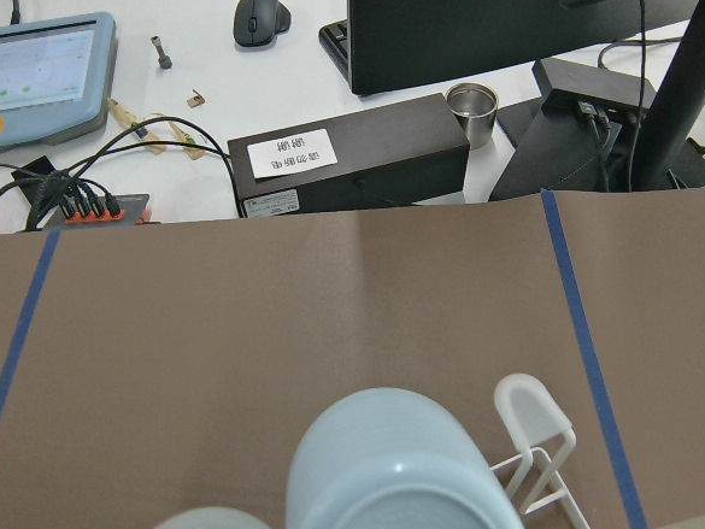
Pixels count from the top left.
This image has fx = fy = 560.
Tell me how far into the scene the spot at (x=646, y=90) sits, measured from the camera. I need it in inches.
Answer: 24.0 in or so.
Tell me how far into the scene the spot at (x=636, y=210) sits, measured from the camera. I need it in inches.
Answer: 17.2 in or so.
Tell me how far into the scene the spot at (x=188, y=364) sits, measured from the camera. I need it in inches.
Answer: 15.2 in or so.
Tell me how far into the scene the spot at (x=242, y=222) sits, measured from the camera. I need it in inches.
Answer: 17.8 in or so.
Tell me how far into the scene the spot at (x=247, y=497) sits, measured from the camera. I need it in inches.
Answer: 13.3 in or so.
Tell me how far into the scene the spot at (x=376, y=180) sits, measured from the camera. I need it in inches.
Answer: 21.2 in or so.
